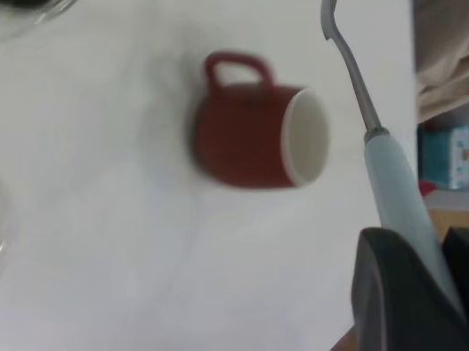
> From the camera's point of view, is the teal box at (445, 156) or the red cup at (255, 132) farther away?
The teal box.
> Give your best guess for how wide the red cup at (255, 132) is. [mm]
Roughly 112mm.
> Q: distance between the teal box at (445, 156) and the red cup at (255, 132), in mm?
Roughly 1398mm.
